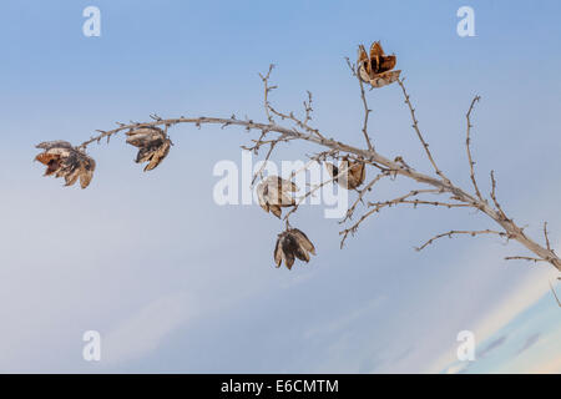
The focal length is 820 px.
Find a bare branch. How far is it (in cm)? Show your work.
Location: (418, 131)
Opposite edges: (398, 79), (446, 182)
Span in pixels = √((446 − 398)² + (182 − 79)²) = 114 px
Actual span ≈ 8.1 cm
Distance = focal length × actual span / span in pixels = 820 × 8.1 / 114 = 58.3 cm
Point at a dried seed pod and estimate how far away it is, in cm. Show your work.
Location: (66, 162)
Opposite edges: (36, 146), (92, 176)
Span in pixels = √((92 − 36)² + (176 − 146)²) = 64 px
Actual span ≈ 4.7 cm
Distance = focal length × actual span / span in pixels = 820 × 4.7 / 64 = 60.2 cm
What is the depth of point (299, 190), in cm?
58.0
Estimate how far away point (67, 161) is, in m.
0.606
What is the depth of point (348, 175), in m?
0.578
